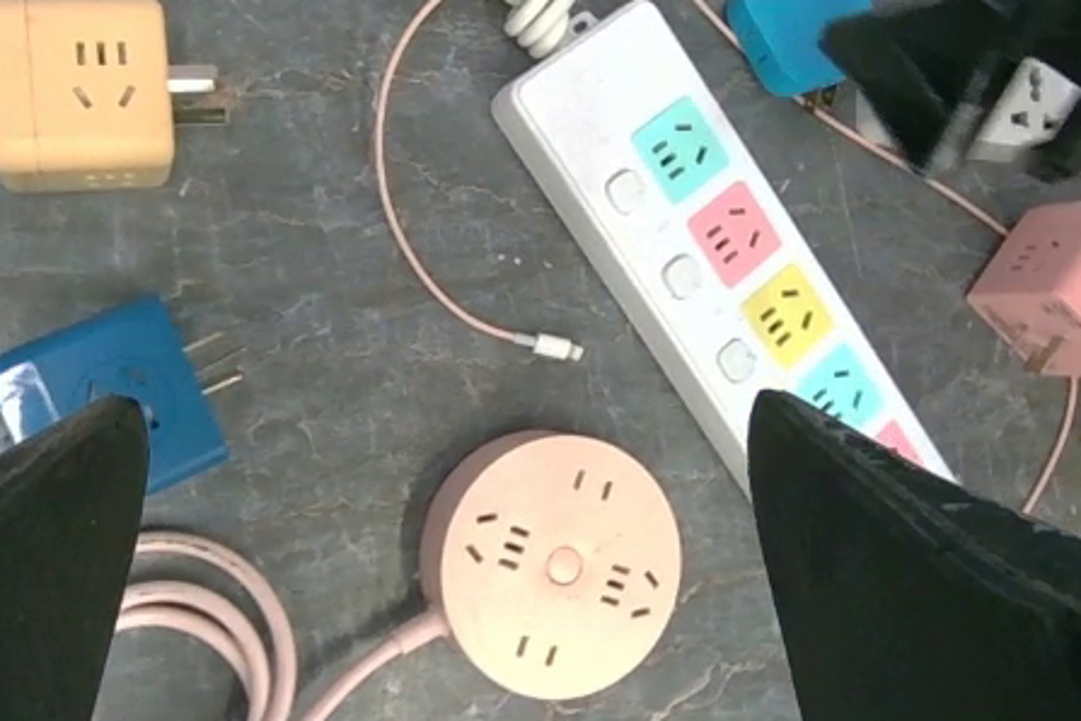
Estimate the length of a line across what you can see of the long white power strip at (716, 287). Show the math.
Physical span ≈ 8.0 cm
Opposite edges: (642, 336), (798, 235)
Span in the image = √((798 - 642)² + (336 - 235)²) = 186 px
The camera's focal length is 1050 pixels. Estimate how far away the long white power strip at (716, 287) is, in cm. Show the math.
Depth = focal length × physical span / span in the image = 1050 × 8.0 / 186 = 45.2 cm
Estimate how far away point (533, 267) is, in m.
0.436
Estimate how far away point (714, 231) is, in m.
0.429
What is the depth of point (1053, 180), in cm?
34.5
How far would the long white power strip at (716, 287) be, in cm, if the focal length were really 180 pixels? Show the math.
Depth = focal length × physical span / span in the image = 180 × 8.0 / 186 = 7.7 cm
